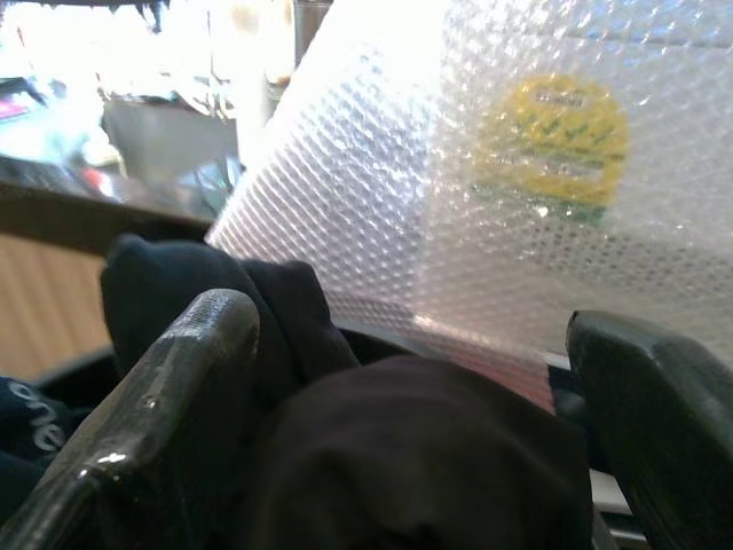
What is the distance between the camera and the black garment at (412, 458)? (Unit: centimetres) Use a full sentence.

The picture puts the black garment at (412, 458) at a depth of 13 cm.

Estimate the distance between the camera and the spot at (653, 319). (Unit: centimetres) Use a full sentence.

Along the camera's viewing axis, the spot at (653, 319) is 28 cm out.

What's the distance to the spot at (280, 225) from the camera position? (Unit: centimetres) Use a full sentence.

The depth of the spot at (280, 225) is 32 cm.

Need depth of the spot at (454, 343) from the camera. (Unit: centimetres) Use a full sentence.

Looking through the camera, the spot at (454, 343) is about 32 cm away.

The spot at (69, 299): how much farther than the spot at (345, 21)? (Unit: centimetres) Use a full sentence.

The depth of the spot at (69, 299) exceeds that of the spot at (345, 21) by 51 cm.

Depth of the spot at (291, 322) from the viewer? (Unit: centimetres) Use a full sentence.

The spot at (291, 322) appears at a camera distance of 23 cm.

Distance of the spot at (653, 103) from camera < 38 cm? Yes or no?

Yes

